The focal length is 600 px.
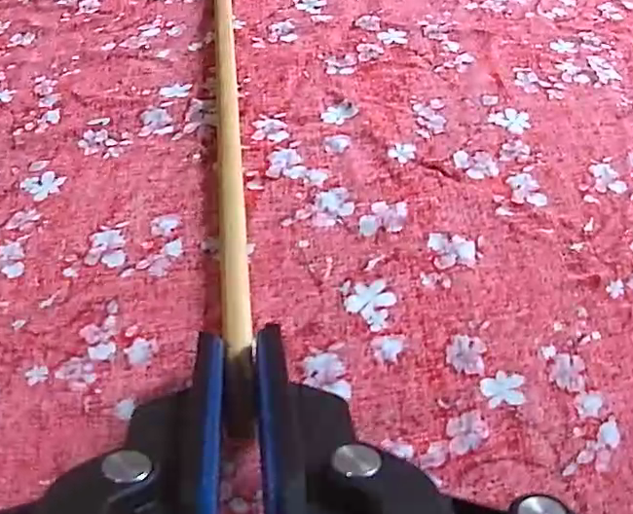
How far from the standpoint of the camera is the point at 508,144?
0.170 metres

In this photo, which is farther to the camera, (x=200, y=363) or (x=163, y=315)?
(x=163, y=315)

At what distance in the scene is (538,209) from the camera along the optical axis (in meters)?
0.156

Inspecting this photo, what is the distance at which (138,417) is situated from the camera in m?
0.094

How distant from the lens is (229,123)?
0.556 feet

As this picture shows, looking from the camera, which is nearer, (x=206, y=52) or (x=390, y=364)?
(x=390, y=364)

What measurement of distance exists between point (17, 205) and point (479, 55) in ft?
0.524

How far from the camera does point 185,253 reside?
0.148 m

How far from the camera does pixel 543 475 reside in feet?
0.379

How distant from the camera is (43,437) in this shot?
0.119 metres

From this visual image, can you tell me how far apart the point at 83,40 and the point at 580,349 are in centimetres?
19.7

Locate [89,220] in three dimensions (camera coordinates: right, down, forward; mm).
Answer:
(-61, -9, 154)

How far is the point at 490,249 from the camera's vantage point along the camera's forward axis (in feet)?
0.487

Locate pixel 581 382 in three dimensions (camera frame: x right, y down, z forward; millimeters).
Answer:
(62, 30, 128)

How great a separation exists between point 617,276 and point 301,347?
3.31 inches

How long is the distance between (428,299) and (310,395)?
0.049 m

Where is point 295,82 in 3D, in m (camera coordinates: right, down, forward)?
(-0.006, -0.056, 0.188)

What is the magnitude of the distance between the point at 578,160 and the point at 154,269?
125 mm

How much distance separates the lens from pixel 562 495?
113 millimetres

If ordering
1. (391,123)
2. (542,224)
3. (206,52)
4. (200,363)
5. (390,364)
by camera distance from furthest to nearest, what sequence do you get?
(206,52) → (391,123) → (542,224) → (390,364) → (200,363)

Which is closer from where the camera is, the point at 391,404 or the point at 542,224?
the point at 391,404

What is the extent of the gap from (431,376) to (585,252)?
0.056 metres

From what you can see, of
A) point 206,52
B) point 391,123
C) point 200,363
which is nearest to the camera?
point 200,363
